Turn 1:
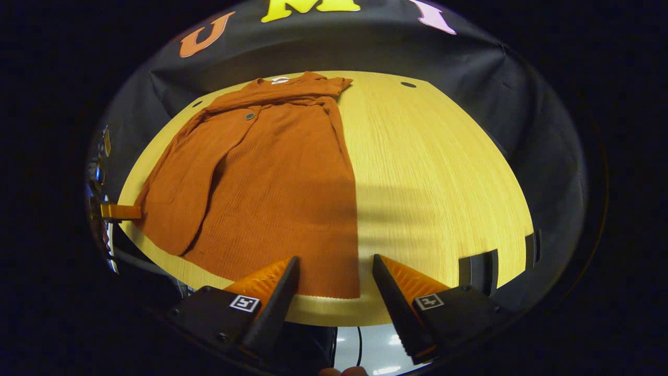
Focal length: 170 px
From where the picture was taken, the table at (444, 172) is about 0.22 metres away.
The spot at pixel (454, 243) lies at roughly 0.16 metres from the camera.
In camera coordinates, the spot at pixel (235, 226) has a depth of 0.17 metres.
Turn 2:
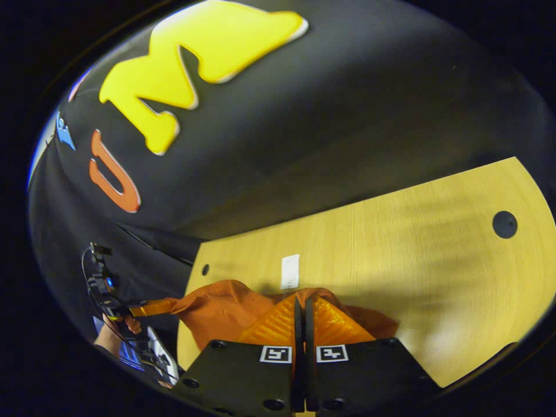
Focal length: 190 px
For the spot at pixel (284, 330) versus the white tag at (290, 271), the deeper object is the white tag at (290, 271).
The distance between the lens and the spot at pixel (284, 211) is 0.45 metres.
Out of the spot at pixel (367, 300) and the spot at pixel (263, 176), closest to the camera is the spot at pixel (367, 300).
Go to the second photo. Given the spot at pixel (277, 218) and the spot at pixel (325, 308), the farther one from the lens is the spot at pixel (277, 218).
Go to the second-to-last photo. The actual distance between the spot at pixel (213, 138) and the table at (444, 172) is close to 0.43 metres.
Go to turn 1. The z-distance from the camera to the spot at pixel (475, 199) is 0.19 metres.
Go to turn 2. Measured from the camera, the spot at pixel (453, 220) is 0.22 metres away.
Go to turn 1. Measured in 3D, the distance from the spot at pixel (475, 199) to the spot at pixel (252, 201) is 0.31 metres.
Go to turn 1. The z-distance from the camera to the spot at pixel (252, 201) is 0.19 metres.
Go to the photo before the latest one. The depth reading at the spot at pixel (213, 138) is 0.26 metres.
